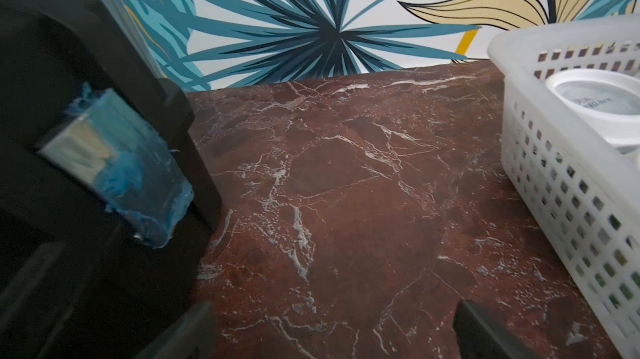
Is the target, the basket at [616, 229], left or right of where the fingers are?
A: left B: right
B

Estimate the sideways and vertical offset of the yogurt cup at [619, 104] from the gripper's line of sight.
A: right: 188 millimeters; down: 49 millimeters B: left: 188 millimeters; up: 49 millimeters C: left: 188 millimeters; down: 49 millimeters D: right: 188 millimeters; up: 49 millimeters
D

How much higher or lower than the tool line is the basket, as seen by the wrist camera? No need to be exact.
Up: 9 millimeters.

